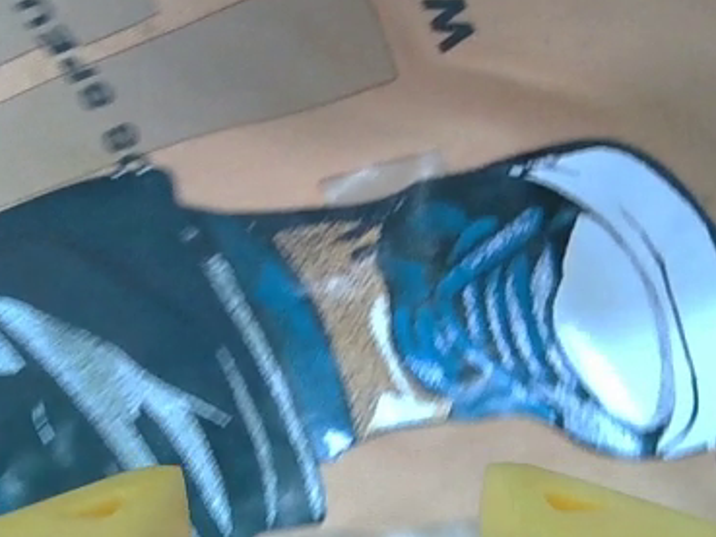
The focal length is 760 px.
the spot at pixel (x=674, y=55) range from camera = 9.5 cm
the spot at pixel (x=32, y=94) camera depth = 12.3 cm
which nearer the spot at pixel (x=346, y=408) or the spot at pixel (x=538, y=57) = the spot at pixel (x=538, y=57)
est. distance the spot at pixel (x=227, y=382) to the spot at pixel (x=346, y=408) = 2.2 cm
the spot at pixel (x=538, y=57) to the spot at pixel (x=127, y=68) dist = 6.3 cm
